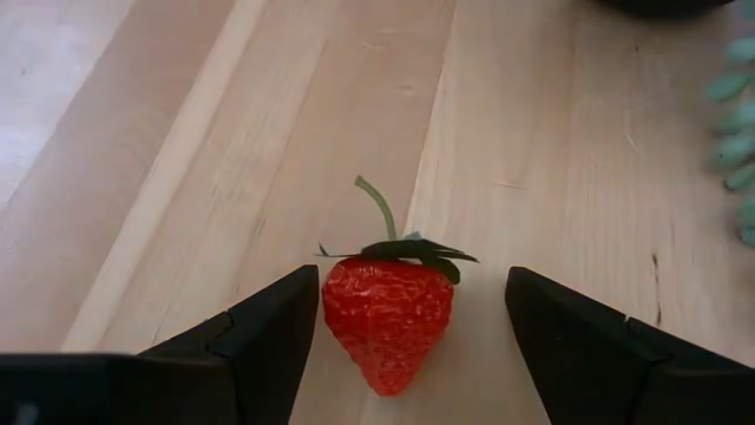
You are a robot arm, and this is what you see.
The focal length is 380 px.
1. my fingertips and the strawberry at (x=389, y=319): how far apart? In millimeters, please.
24mm.
